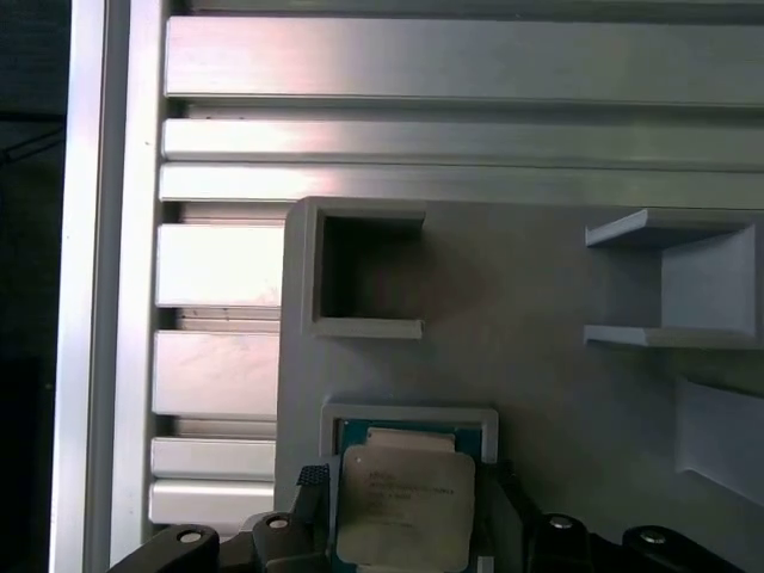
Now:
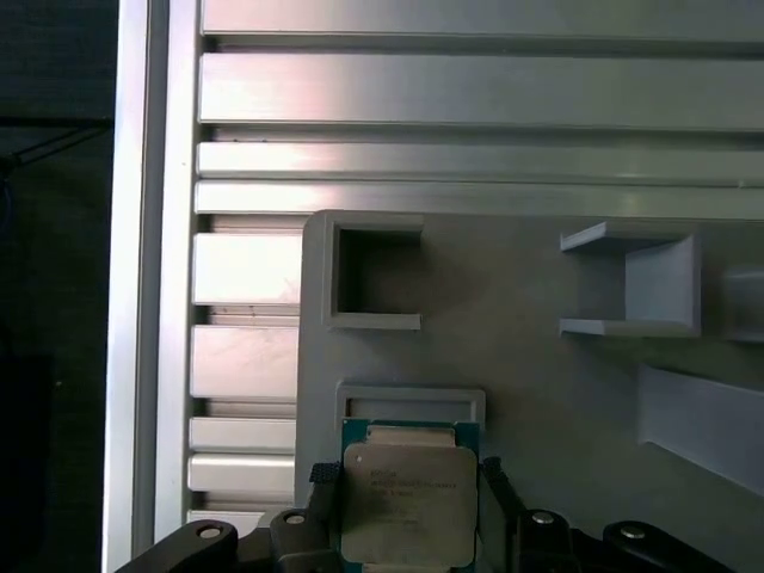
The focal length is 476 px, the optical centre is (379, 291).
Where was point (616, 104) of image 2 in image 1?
[649, 76]
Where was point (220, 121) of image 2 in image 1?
[189, 94]
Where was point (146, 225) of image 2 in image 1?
[103, 214]
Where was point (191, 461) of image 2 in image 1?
[153, 488]
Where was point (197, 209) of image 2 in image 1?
[162, 196]
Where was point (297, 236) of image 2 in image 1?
[279, 228]
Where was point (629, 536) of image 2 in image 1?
on the gripper
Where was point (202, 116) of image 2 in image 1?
[168, 89]
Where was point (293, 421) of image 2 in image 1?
[272, 443]
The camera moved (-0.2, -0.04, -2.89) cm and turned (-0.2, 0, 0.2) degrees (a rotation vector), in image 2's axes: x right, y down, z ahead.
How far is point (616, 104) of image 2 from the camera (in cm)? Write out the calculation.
Same point in image 1: (649, 76)
Lens distortion: small
Corrected for the turn = (649, 76) rotated by (0.2, 0, -0.2) degrees = (649, 73)
Shift in x = 649 − 616 = 33 px
Pixels from centre = 649 − 379 = 270 px
Depth = (focal length × move right − pixels from centre × move ahead) / shift = (476 × (-0.2) − 270 × (-2.89)) / 33 = (-95.2 − (-780.3)) / 33 = 685.1 / 33 = 20.8 cm
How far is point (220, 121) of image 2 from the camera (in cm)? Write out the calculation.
Same point in image 1: (189, 94)
Lens distortion: small
Corrected for the turn = (189, 94) rotated by (0.2, 0, -0.2) degrees = (188, 93)
Shift in x = 188 − 220 = -32 px
Pixels from centre = 188 − 379 = -191 px
Depth = (focal length × move right − pixels from centre × move ahead) / shift = (476 × (-0.2) − (-191) × (-2.89)) / (-32) = (-95.2 − 551.99) / (-32) = -647.19 / (-32) = 20.2 cm
